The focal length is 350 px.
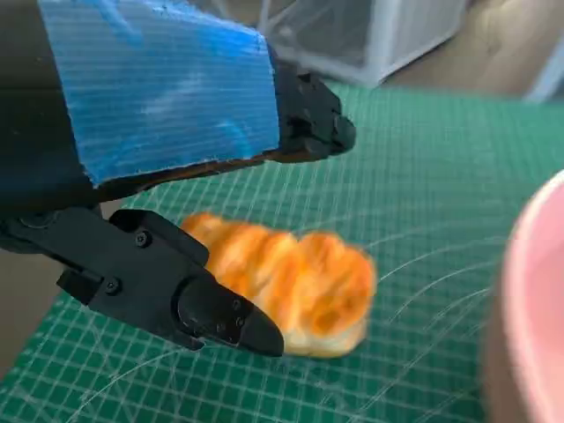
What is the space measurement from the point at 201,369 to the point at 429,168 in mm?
209

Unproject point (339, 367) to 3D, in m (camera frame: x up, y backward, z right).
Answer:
(-0.080, -0.178, 0.030)

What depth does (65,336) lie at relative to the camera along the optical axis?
196 millimetres

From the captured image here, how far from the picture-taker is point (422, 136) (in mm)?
284

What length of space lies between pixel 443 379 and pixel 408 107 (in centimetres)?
22.7

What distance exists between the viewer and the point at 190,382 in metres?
0.178

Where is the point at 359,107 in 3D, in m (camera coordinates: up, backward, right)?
(0.096, -0.312, 0.072)

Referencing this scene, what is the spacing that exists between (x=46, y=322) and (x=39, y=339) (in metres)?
0.010

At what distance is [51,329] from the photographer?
199 millimetres

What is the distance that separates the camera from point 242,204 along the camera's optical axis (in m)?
0.249

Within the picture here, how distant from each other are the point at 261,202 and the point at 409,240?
10.4 centimetres

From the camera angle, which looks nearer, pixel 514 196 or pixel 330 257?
pixel 330 257

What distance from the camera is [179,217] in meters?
0.245

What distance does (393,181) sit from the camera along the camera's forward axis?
0.256m

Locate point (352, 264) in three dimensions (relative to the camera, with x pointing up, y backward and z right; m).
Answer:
(-0.025, -0.167, 0.034)

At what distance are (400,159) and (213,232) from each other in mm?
165

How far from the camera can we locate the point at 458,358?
177mm

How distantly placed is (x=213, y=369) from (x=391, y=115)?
0.248 metres

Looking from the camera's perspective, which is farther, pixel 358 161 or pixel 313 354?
pixel 358 161

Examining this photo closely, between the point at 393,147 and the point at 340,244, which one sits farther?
the point at 393,147

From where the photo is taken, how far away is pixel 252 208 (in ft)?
0.809
